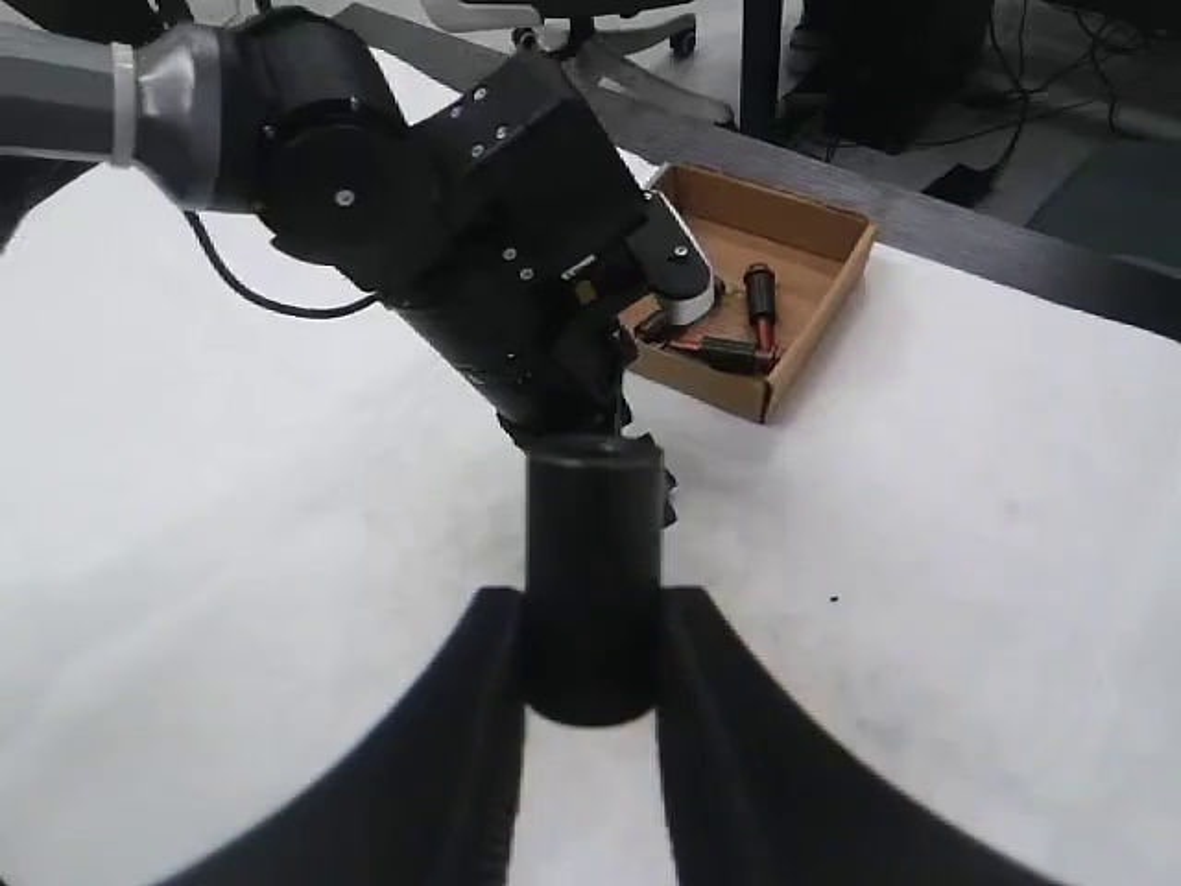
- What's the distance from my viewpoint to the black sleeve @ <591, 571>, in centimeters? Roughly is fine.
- It's about 11 cm away.
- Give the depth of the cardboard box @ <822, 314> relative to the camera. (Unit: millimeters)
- 540 mm from the camera.
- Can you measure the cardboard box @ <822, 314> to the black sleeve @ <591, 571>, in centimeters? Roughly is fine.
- Somewhere around 46 cm.
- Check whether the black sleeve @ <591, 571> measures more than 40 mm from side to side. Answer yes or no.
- No.
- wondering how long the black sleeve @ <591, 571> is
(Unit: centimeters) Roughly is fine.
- About 4 cm, I think.
